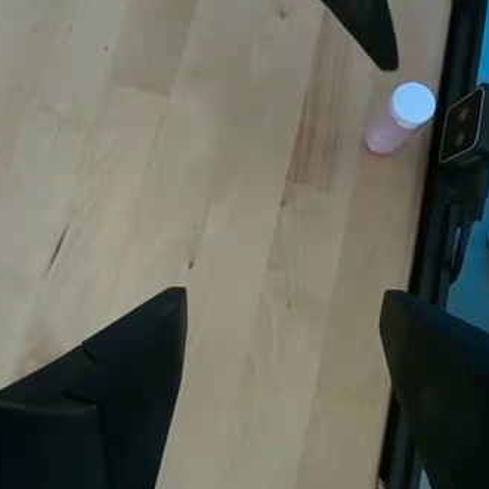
Compute the up-down displacement of the small bottle from the gripper's pointing axis in the gripper's own frame.
up by 24 millimetres
How far forward, along the gripper's axis, is the small bottle from the tips of the jaws?
192 millimetres
Looking at the image, how far left or right of the fingertips is the small bottle?
right by 86 millimetres
